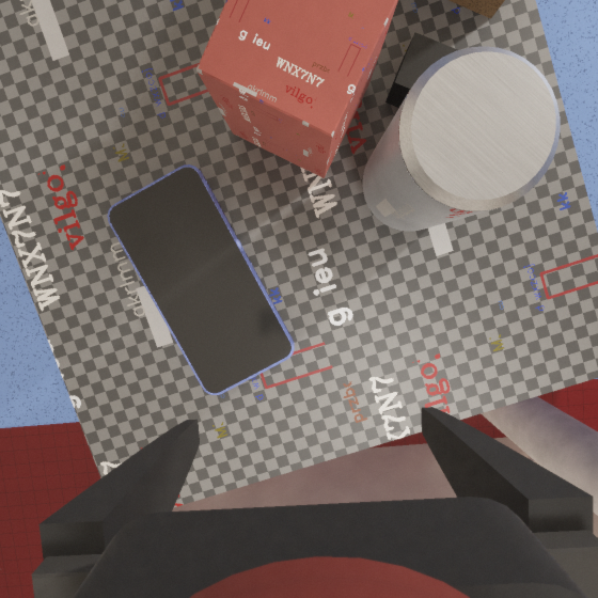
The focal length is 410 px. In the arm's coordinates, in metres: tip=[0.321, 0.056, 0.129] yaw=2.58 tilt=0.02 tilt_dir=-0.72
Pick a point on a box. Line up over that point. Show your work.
Box: at (294, 72)
Spot straight below the gripper: (308, 353)
Offset right in the image ≈ 0.001 m
Offset up in the image ≈ 0.154 m
Image right, in the arm's axes = (cos(yaw), sin(yaw)) = (cos(2.58), sin(2.58)) = (-0.846, 0.533)
Image up, in the arm's axes = (-sin(yaw), cos(yaw)) = (-0.533, -0.846)
Move = offset right * image right + offset up * image up = 0.001 * (-0.846, 0.533) + 0.154 * (-0.533, -0.846) = (-0.083, -0.130) m
Goal = tip + move = (0.321, 0.056) + (-0.083, -0.130) = (0.238, -0.074) m
Distance to move = sqrt((-0.083)^2 + (-0.130)^2) = 0.154 m
Already lined up (within 0.02 m)? 0.154 >= 0.02, so no
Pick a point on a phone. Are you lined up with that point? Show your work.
Phone: at (201, 280)
Spot straight below the gripper: (308, 353)
Offset right in the image ≈ -0.072 m
Offset up in the image ≈ 0.059 m
Image right, in the arm's axes = (cos(yaw), sin(yaw)) = (cos(2.58), sin(2.58)) = (-0.846, 0.533)
Image up, in the arm's axes = (-sin(yaw), cos(yaw)) = (-0.533, -0.846)
Move = offset right * image right + offset up * image up = -0.072 * (-0.846, 0.533) + 0.059 * (-0.533, -0.846) = (0.029, -0.088) m
Goal = tip + move = (0.321, 0.056) + (0.029, -0.088) = (0.350, -0.032) m
Distance to move = sqrt(0.029^2 + (-0.088)^2) = 0.093 m
Lined up (within 0.02 m)? 0.093 >= 0.02, so no
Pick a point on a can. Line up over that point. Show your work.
Can: at (463, 140)
Spot straight below the gripper: (308, 353)
Offset right in the image ≈ 0.069 m
Offset up in the image ≈ 0.112 m
Image right, in the arm's axes = (cos(yaw), sin(yaw)) = (cos(2.58), sin(2.58)) = (-0.846, 0.533)
Image up, in the arm's axes = (-sin(yaw), cos(yaw)) = (-0.533, -0.846)
Move = offset right * image right + offset up * image up = 0.069 * (-0.846, 0.533) + 0.112 * (-0.533, -0.846) = (-0.118, -0.058) m
Goal = tip + move = (0.321, 0.056) + (-0.118, -0.058) = (0.203, -0.002) m
Distance to move = sqrt((-0.118)^2 + (-0.058)^2) = 0.131 m
Already lined up (within 0.02 m)? 0.131 >= 0.02, so no
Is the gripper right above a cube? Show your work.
Cube: at (415, 65)
Spot straight below the gripper: (308, 353)
Offset right in the image ≈ 0.076 m
Offset up in the image ≈ 0.182 m
Image right, in the arm's axes = (cos(yaw), sin(yaw)) = (cos(2.58), sin(2.58)) = (-0.846, 0.533)
Image up, in the arm's axes = (-sin(yaw), cos(yaw)) = (-0.533, -0.846)
Move = offset right * image right + offset up * image up = 0.076 * (-0.846, 0.533) + 0.182 * (-0.533, -0.846) = (-0.161, -0.113) m
Goal = tip + move = (0.321, 0.056) + (-0.161, -0.113) = (0.160, -0.057) m
Distance to move = sqrt((-0.161)^2 + (-0.113)^2) = 0.197 m
Lined up (within 0.02 m)? 0.197 >= 0.02, so no
